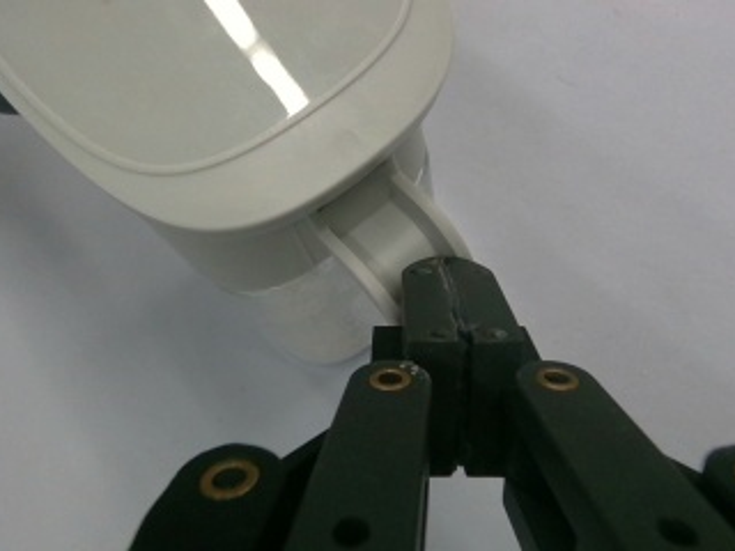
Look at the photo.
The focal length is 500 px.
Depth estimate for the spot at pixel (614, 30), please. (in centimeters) 23.2
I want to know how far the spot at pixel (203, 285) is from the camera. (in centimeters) 21.4
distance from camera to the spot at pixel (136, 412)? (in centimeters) 19.3
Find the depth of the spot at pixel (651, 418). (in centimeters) 15.2
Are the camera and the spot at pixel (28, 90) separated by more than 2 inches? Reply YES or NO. YES.
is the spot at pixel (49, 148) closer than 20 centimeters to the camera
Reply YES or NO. NO.
